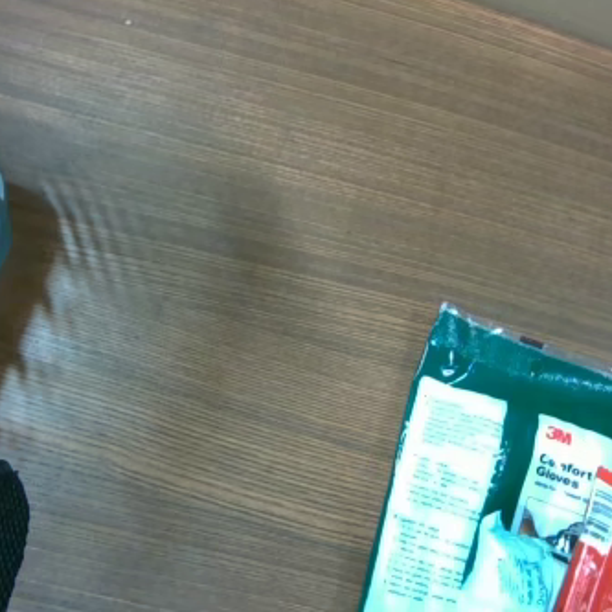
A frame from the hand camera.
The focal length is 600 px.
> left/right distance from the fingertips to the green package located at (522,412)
10.6 centimeters right
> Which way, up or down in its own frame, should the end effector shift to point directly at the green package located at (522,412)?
down
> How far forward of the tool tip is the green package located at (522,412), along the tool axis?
20.3 centimeters
